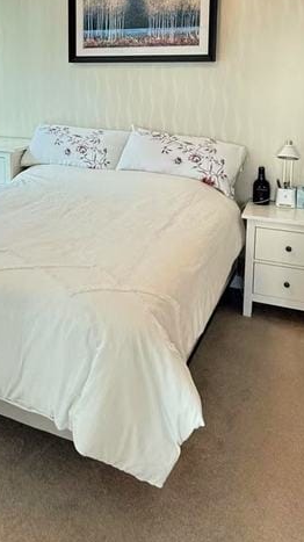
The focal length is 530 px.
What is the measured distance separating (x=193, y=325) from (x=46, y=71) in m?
2.38

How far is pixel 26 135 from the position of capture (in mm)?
3807

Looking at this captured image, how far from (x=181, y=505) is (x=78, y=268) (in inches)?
31.7

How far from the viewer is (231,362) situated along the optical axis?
277 centimetres

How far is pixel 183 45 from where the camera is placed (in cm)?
312

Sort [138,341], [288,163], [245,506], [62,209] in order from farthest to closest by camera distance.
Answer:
[288,163] → [62,209] → [245,506] → [138,341]

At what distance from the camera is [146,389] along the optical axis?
5.50 feet

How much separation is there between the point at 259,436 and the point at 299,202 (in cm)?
136

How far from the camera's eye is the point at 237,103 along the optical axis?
10.4 ft

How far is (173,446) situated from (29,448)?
67 centimetres

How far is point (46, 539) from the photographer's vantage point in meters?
1.80

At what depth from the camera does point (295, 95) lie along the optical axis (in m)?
3.07

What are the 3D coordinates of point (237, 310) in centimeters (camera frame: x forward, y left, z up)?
(331, -48, -19)

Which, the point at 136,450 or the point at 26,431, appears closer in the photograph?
the point at 136,450

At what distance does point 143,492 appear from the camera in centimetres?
200

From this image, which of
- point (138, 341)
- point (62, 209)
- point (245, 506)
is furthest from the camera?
point (62, 209)

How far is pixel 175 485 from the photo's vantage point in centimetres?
205

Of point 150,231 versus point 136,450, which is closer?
point 136,450

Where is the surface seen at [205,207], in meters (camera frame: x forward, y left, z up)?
(2.78, -0.27, 0.34)

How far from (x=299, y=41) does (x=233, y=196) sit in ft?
3.25

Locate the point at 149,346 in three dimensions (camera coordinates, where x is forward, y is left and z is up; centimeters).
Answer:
(166, 2, -20)

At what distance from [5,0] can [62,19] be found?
520mm
